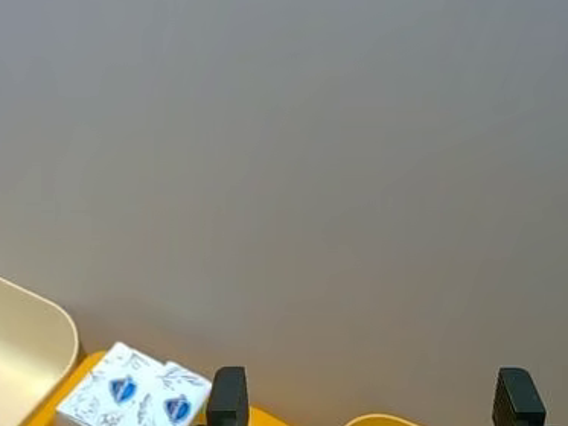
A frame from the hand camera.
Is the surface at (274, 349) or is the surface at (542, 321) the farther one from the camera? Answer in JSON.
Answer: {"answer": "surface at (274, 349)"}
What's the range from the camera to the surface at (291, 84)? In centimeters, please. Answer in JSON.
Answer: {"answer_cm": 27.8}
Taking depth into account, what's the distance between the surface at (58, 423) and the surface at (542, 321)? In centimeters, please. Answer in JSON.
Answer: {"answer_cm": 27.9}
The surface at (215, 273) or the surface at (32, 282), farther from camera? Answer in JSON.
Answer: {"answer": "surface at (32, 282)"}
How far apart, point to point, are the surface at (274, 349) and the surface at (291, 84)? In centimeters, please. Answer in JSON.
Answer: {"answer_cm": 17.5}
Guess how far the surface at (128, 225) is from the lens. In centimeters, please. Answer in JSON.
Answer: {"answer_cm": 37.2}
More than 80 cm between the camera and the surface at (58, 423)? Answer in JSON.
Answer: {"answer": false}
